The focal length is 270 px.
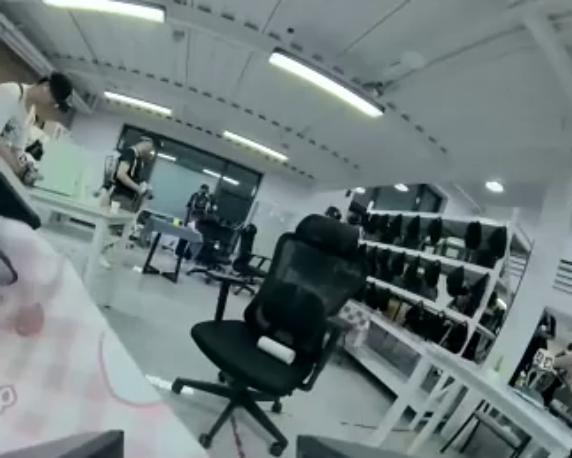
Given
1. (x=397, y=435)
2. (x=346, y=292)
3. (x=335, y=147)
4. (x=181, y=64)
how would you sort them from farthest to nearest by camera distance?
1. (x=335, y=147)
2. (x=181, y=64)
3. (x=397, y=435)
4. (x=346, y=292)

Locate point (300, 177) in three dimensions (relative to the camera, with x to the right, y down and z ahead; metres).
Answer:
(0.301, -1.056, 5.818)

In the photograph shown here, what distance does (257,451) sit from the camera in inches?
37.14

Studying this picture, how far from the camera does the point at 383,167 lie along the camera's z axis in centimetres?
464.1

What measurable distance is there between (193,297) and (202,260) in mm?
1695

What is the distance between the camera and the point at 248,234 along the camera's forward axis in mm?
4368

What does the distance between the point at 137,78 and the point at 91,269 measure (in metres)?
4.025

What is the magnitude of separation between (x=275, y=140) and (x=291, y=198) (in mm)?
1185

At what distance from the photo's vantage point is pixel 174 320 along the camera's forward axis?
2045 mm

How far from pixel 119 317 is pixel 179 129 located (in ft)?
14.349

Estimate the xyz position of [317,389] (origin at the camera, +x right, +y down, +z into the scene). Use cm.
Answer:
(30.9, 121.8, 187.5)

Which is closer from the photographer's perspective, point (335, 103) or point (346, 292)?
point (346, 292)

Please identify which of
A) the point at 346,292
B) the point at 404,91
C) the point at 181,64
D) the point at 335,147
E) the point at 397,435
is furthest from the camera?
the point at 335,147

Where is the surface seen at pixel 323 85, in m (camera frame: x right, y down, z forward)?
(0.384, -1.337, 2.576)

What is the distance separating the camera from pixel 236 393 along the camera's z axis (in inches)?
43.00

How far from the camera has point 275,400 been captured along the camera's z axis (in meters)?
1.328

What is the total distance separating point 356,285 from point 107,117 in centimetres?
566.7

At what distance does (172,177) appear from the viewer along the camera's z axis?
496.4cm

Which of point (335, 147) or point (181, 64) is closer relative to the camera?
point (181, 64)

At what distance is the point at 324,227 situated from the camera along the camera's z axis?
4.658 feet

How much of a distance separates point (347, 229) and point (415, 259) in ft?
5.563

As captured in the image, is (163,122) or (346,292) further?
(163,122)

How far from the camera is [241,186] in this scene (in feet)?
17.504
